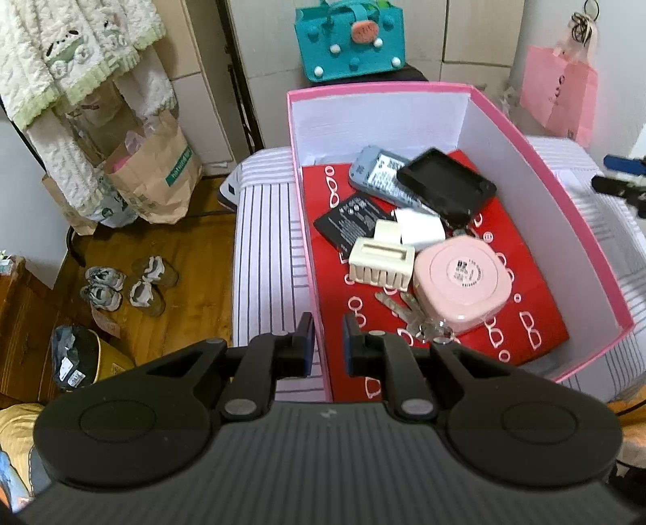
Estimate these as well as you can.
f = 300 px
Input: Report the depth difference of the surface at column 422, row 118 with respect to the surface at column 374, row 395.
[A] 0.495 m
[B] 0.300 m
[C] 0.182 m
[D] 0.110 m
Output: D
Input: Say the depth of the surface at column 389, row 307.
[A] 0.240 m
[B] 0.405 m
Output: A
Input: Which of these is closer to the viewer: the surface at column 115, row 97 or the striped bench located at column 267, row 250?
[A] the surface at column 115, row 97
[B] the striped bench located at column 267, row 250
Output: B
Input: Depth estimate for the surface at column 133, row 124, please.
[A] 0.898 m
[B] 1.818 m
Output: A
